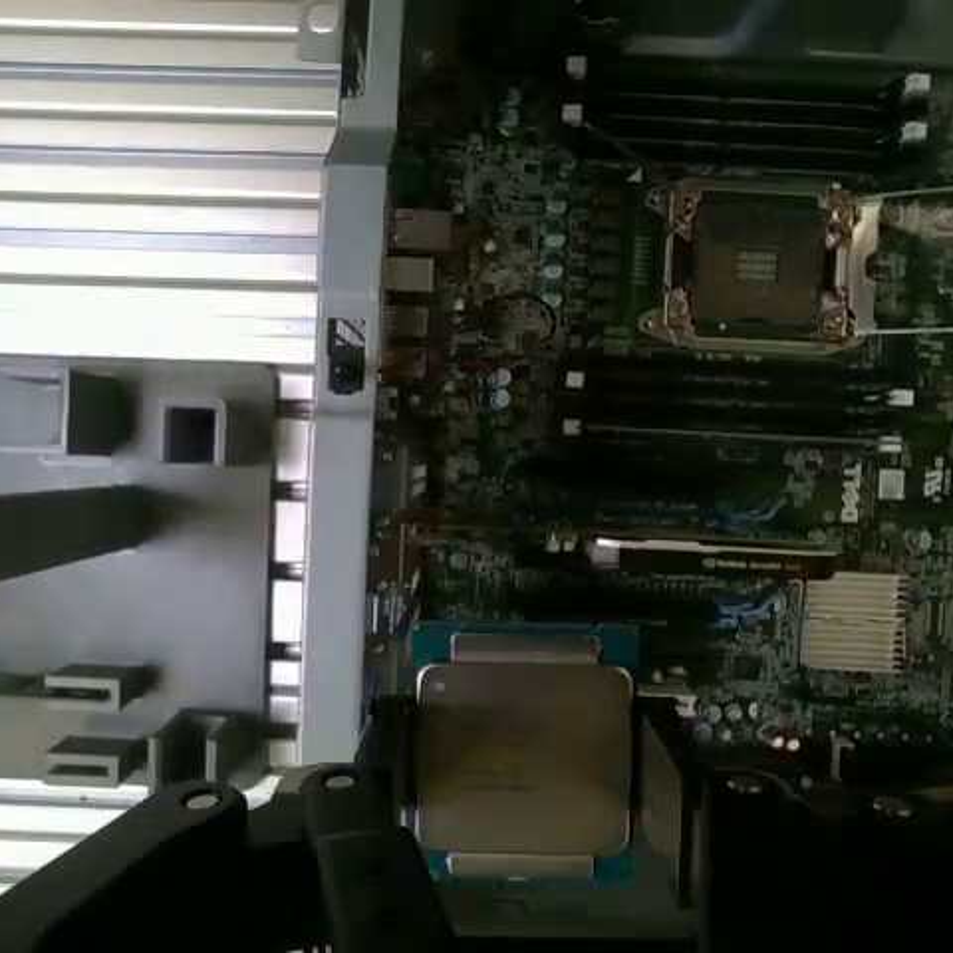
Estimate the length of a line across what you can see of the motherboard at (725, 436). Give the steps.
True span ~ 30.9 cm
Edges: (712, 747), (741, 69)
Apparent span = sqrt((741 - 712)**2 + (747 - 69)**2) = 679 px
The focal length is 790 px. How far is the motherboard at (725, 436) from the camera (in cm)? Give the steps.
Depth = focal length * true span / apparent span = 790 * 30.9 / 679 = 36.0 cm
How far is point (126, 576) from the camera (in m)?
0.38
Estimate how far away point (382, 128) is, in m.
0.22
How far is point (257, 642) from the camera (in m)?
0.38
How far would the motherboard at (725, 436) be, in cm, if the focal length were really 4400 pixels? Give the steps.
Depth = focal length * true span / apparent span = 4400 * 30.9 / 679 = 200.2 cm
